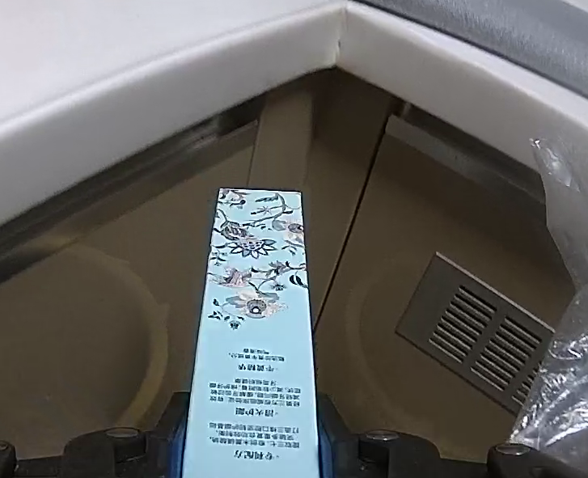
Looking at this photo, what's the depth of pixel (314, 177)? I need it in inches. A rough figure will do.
Roughly 16 in from the viewpoint.
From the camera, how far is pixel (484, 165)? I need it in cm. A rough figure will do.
About 33 cm.
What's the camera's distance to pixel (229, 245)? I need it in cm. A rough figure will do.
Around 15 cm.
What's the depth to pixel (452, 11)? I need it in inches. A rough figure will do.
I'd estimate 12 in.
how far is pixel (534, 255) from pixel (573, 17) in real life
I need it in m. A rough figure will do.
Around 0.22 m, point to point.
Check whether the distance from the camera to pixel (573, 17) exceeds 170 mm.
yes
